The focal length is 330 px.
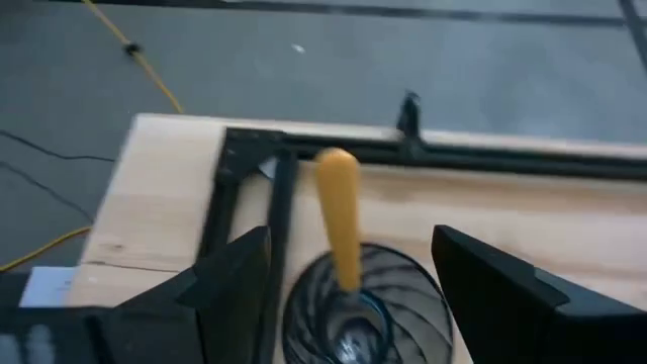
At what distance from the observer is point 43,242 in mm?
1298

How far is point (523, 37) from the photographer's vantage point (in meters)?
1.65

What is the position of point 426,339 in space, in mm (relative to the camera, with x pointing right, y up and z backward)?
(82, -126, -267)

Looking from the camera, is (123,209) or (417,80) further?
(417,80)

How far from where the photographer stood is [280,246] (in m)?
0.30

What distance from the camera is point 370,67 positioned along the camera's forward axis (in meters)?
1.59

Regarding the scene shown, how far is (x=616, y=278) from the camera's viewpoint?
289 mm

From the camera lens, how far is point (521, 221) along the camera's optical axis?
31.2 centimetres

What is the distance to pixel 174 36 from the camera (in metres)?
1.73

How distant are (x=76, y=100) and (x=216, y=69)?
2.284 ft

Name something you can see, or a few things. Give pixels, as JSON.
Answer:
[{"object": "cup", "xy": [368, 308]}]

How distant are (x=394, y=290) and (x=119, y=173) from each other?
11.94 inches

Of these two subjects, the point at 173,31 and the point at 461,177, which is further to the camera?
the point at 173,31

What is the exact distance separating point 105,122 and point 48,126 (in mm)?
275

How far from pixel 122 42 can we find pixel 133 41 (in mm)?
65

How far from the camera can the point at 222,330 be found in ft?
0.23

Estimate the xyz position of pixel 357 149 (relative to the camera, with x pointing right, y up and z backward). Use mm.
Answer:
(32, 37, -336)

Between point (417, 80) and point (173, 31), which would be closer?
point (417, 80)
